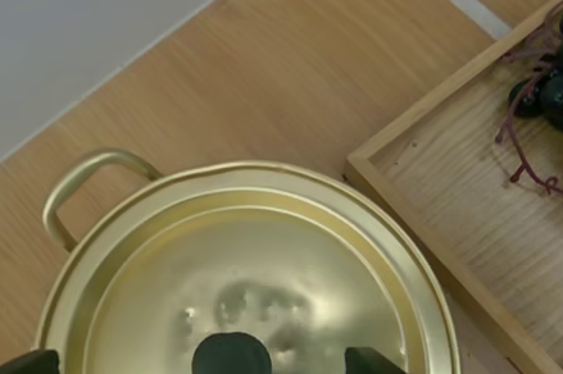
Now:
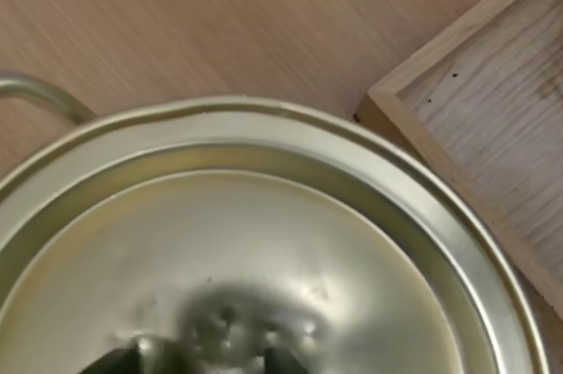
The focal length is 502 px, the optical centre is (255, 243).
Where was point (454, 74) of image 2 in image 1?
[414, 144]
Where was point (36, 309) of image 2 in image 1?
[120, 296]
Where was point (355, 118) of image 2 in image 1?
[343, 176]
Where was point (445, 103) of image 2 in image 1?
[408, 165]
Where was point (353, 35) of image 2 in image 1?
[342, 118]
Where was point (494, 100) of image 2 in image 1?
[444, 162]
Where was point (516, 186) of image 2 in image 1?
[462, 223]
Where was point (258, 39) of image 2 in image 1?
[273, 123]
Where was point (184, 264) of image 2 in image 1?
[214, 267]
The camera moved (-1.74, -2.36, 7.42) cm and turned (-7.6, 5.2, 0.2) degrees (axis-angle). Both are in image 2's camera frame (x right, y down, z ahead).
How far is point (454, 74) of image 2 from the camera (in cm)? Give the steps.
In image 1: (414, 144)
Lens distortion: small
Without the rotation = (414, 144) rotated by (7.6, -5.2, -0.2) degrees = (369, 75)
Disparity in x = 369 - 454 = -85 px
Pixels from centre = 369 - 255 = 114 px
Depth = (focal length * move right - pixels from centre * move ahead) / disparity = (502 * (-1.74) - 114 * 7.42) / (-85) = (-873.48 - 845.88) / (-85) = -1719.36 / (-85) = 20.2 cm
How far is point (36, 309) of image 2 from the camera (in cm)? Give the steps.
In image 1: (120, 296)
Lens distortion: small
Without the rotation = (120, 296) rotated by (7.6, -5.2, -0.2) degrees = (71, 230)
Disparity in y = 230 - 309 = -79 px
Pixels from centre = 230 - 243 = -13 px
Depth = (focal length * move down - pixels from centre * move ahead) / disparity = (502 * (-2.36) - (-13) * 7.42) / (-79) = (-1184.72 - (-96.46)) / (-79) = -1088.26 / (-79) = 13.8 cm
